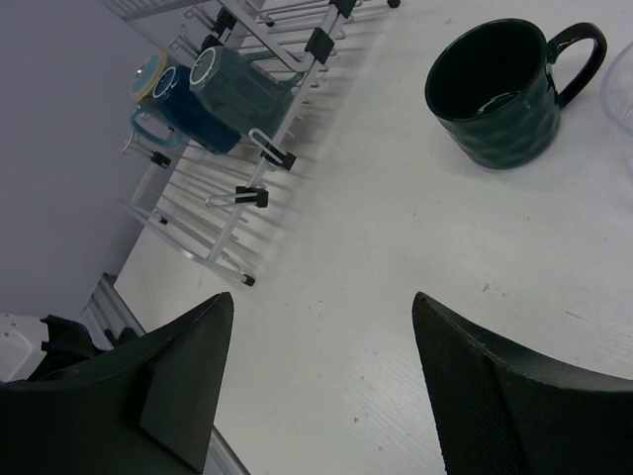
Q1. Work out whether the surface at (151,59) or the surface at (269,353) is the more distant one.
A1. surface at (151,59)

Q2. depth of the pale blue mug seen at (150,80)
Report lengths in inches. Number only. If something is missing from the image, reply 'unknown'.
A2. 20.6

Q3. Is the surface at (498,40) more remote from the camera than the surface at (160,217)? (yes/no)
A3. no

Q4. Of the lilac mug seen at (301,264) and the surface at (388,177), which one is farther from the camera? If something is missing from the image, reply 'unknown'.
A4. unknown

